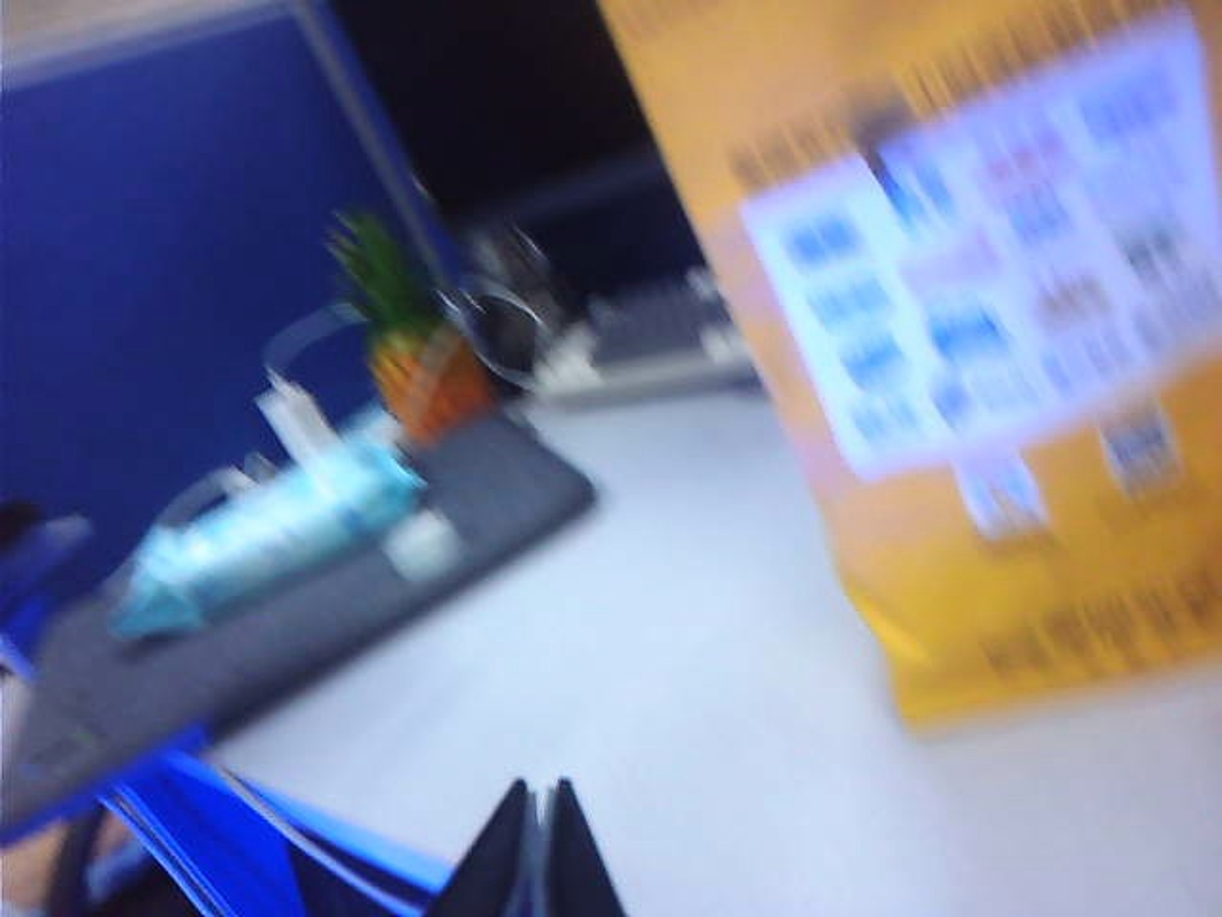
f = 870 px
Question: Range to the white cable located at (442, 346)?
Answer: About 32.2 inches.

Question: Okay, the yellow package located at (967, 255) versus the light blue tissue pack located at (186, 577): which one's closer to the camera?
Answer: The closer one is the yellow package.

